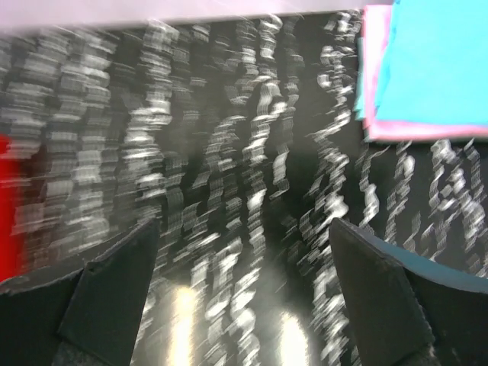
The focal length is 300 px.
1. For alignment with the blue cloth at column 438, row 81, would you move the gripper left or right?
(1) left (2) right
(2) right
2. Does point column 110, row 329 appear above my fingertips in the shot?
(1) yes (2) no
(2) no
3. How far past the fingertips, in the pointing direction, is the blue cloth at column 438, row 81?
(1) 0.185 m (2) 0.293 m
(2) 0.293 m
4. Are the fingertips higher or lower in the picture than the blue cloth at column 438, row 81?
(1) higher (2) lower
(2) lower
